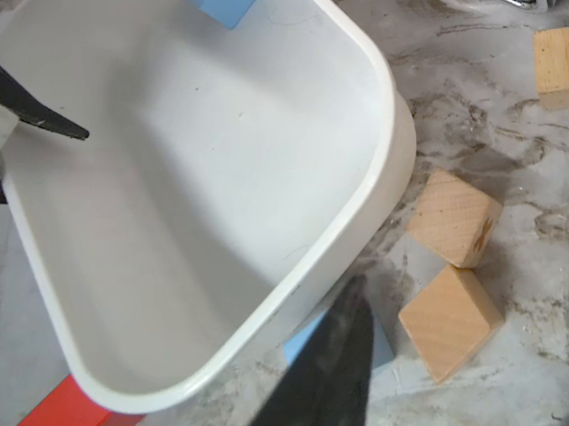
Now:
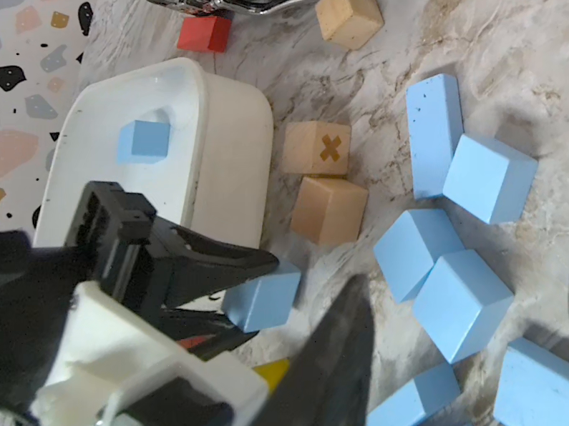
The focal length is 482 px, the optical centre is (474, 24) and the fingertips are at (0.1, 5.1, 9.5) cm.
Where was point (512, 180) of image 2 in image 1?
out of view
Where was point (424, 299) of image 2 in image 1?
out of view
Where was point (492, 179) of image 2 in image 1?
out of view
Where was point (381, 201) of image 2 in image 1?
[523, 345]
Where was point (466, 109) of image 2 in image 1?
out of view
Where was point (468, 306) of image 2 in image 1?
out of view
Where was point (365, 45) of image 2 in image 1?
[561, 111]
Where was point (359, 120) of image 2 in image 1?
[519, 207]
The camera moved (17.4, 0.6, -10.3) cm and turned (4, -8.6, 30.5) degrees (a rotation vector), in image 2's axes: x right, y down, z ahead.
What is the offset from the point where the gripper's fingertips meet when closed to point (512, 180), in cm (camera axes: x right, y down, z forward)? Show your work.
Same point in image 1: out of view, so can't triangulate
Estimated depth ~ 22.7 cm
Right of the camera ~ 1.8 cm
Down from the camera ~ 6.9 cm
From the fingertips = (right, down, depth) - fingertips = (1.8, 6.9, 22.7) - (0.1, 5.1, 9.5) = (1.7, 1.8, 13.2) cm
Between the fingers? no
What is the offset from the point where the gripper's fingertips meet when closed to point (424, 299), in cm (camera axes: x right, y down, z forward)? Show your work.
Same point in image 1: out of view, so can't triangulate
Estimated depth ~ 22.8 cm
Right of the camera ~ -2.4 cm
Down from the camera ~ 12.1 cm
From the fingertips = (right, down, depth) - fingertips = (-2.4, 12.1, 22.8) - (0.1, 5.1, 9.5) = (-2.5, 7.0, 13.3) cm
Between the fingers? no
